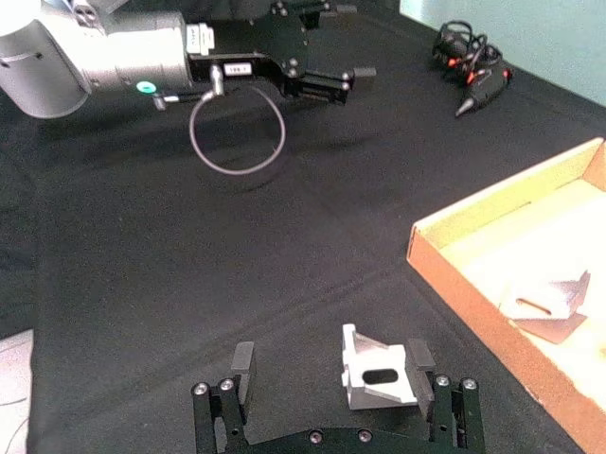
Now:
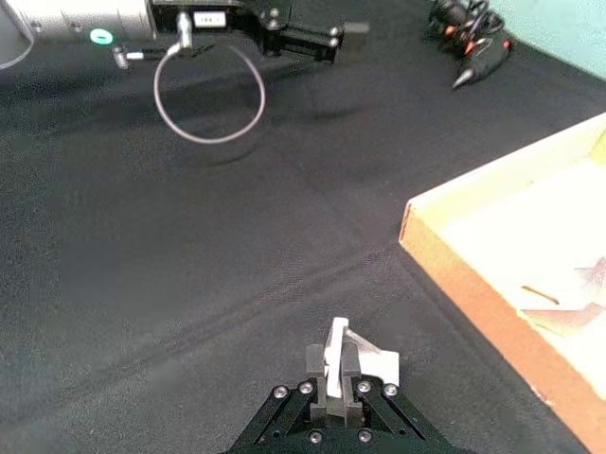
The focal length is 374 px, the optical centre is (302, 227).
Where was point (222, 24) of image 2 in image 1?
[249, 72]
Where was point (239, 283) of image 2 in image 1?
[266, 297]
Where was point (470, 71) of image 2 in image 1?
[471, 100]
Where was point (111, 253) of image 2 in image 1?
[153, 272]
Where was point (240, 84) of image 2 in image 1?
[262, 116]
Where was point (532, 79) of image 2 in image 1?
[531, 106]
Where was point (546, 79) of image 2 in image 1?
[544, 106]
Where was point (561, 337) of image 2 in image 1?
[553, 344]
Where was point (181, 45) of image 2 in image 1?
[214, 93]
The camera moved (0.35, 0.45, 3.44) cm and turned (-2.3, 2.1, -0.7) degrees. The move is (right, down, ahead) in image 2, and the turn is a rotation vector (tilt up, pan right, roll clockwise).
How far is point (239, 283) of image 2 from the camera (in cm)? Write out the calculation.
Match in image 1: (266, 297)
Lens distortion: small
Corrected for the turn = (266, 297) rotated by (2.3, -2.1, 0.7) degrees = (252, 281)
Shift in x = 252 − 239 = 13 px
Pixels from centre = 252 − 302 = -50 px
Depth = (focal length × move right − pixels from centre × move ahead) / shift = (374 × 0.35 − (-50) × 3.44) / 13 = (130.9 − (-172)) / 13 = 302.9 / 13 = 23.3 cm
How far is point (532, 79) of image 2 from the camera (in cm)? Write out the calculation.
Match in image 1: (531, 106)
Lens distortion: small
Corrected for the turn = (531, 106) rotated by (2.3, -2.1, 0.7) degrees = (517, 95)
Shift in y = 95 − 79 = 16 px
Pixels from centre = 95 − 227 = -132 px
Depth = (focal length × move down − pixels from centre × move ahead) / shift = (374 × 0.45 − (-132) × 3.44) / 16 = (168.3 − (-454.08)) / 16 = 622.38 / 16 = 38.9 cm
